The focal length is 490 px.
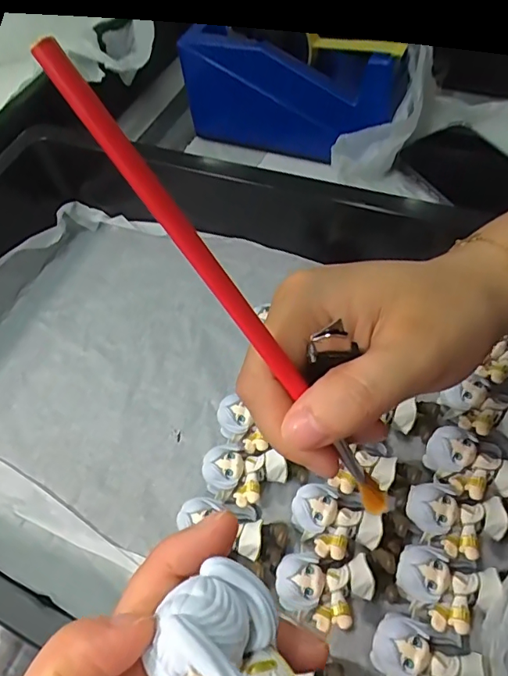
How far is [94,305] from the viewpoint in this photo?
15.61 inches

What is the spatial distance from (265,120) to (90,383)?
0.275 m

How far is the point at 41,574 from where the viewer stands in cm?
28.8

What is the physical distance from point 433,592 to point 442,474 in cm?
6.7

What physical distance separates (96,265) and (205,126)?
0.178m

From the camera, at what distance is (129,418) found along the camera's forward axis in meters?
0.344

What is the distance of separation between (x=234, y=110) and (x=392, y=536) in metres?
0.373

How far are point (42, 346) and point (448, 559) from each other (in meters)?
0.314

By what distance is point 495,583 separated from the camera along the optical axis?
24.5 cm

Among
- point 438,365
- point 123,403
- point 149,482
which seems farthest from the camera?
point 123,403

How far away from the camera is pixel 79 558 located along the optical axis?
0.293 m

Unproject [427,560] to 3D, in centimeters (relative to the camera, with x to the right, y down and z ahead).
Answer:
(8.8, 11.3, 25.1)

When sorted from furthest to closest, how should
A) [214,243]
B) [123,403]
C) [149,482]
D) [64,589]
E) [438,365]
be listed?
[214,243] → [123,403] → [149,482] → [64,589] → [438,365]

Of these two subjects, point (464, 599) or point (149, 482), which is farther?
point (149, 482)

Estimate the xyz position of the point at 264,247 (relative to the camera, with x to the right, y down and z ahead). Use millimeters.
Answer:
(8, -68, 371)

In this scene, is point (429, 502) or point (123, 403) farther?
point (123, 403)

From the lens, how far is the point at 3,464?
333 millimetres

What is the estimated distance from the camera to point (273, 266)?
0.385 m

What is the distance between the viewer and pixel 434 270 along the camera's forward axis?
6.72 inches

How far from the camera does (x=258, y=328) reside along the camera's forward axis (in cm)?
14.5

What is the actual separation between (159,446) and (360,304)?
0.215m

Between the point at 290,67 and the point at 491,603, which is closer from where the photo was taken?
the point at 491,603

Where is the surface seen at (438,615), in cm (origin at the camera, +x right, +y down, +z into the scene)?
(9.1, 13.8, 24.4)
